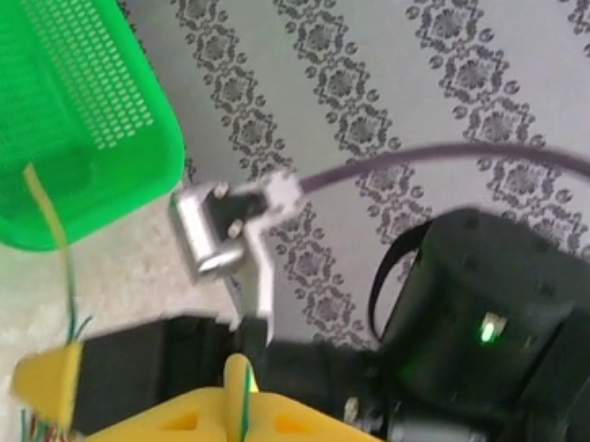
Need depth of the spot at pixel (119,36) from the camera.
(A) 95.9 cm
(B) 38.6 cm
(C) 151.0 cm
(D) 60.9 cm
(D) 60.9 cm
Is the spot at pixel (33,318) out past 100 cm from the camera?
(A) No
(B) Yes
(A) No
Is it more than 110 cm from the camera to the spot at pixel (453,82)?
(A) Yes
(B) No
(B) No
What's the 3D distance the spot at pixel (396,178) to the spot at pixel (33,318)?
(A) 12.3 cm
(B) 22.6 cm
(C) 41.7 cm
(C) 41.7 cm
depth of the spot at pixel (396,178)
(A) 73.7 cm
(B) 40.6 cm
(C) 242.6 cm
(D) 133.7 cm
(A) 73.7 cm
